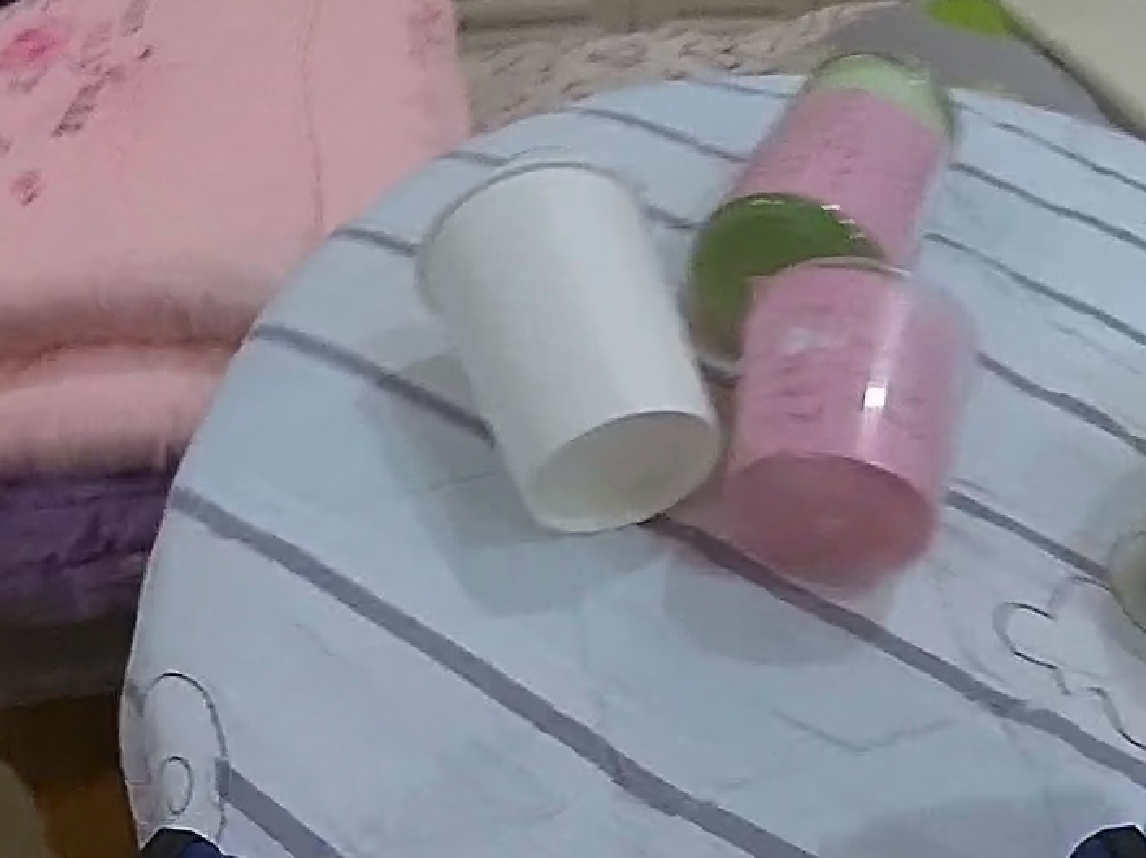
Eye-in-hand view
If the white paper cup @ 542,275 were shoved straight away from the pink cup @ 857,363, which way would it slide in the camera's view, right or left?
left

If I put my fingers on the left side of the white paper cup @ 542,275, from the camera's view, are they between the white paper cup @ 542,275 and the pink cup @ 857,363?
no

